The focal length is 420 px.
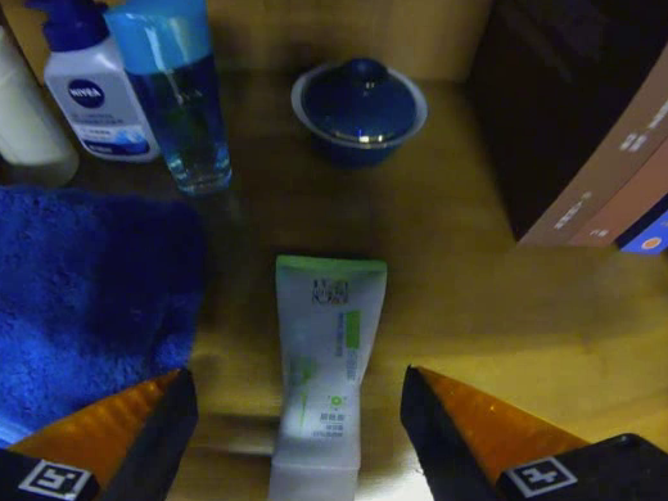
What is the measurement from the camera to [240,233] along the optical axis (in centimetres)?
23.7

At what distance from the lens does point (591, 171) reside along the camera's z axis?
0.543 feet

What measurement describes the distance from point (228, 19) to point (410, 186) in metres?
0.19

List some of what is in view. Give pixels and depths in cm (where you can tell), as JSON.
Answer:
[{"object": "white tube", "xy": [323, 379], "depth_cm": 18.4}, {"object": "lidded blue bowl", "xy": [360, 112], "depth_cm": 21.5}, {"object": "clear blue bottle", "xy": [181, 90]}, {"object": "blue-capped lotion bottle", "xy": [90, 79], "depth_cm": 18.4}, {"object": "wooden worktop", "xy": [562, 341], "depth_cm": 21.2}, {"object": "folded blue towel", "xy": [22, 310], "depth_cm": 13.6}]

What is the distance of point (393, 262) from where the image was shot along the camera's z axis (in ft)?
0.77

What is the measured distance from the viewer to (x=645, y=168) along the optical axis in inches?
6.15

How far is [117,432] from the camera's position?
95 mm

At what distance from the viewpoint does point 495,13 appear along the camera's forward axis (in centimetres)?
22.9

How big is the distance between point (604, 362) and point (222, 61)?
36.3 cm

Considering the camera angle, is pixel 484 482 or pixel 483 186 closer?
pixel 484 482

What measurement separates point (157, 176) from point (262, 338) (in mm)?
141

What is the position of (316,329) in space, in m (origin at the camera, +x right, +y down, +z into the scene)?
(-0.008, 0.044, 0.200)

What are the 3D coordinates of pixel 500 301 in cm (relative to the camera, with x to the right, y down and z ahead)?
(9.4, 3.4, 22.4)

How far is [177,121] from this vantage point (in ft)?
0.62

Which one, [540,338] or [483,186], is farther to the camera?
[483,186]

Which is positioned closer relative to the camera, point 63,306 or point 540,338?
point 63,306

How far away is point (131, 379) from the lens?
144 millimetres
